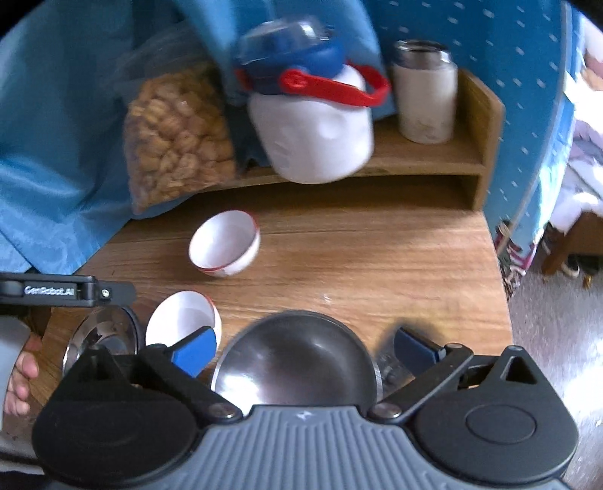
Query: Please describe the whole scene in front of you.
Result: My gripper is over a wooden surface holding small white bowls with red rims and shiny metal dishes. Behind them, a raised wooden shelf holds a white container with a blue lid and red handle, and a pale jar with a metallic lid. A clear bag of brown, lumpy pieces sits beside them, with blue fabric hanging behind.
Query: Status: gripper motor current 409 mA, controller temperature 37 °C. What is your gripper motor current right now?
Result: It's 409 mA.
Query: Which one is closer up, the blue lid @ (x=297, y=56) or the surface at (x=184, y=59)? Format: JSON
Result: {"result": "blue lid @ (x=297, y=56)"}
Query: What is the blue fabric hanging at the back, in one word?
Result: Curtain
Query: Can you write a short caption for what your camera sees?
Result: A gripper reaches over bowls on a wooden surface in front of a blue curtain.
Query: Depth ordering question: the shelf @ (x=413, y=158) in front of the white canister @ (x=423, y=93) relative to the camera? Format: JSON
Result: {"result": false}
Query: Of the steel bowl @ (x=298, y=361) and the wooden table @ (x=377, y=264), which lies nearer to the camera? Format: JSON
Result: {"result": "steel bowl"}
